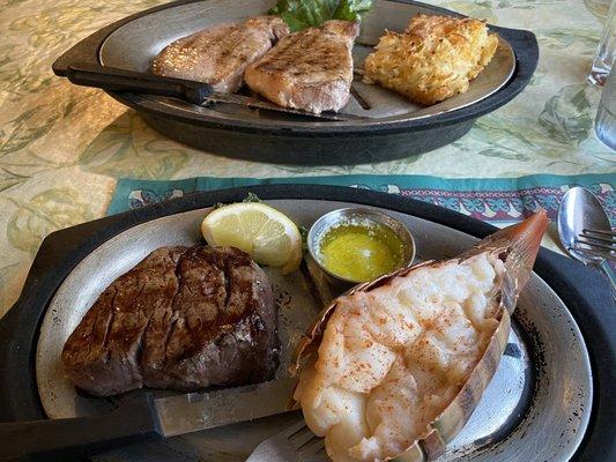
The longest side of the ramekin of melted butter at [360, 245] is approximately 2.5 inches.
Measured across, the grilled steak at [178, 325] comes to 3.0 inches.
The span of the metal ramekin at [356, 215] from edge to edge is 2.4 inches.
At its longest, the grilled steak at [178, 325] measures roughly 4.5 inches.
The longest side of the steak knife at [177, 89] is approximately 8.5 inches.
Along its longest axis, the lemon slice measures 2.3 inches.
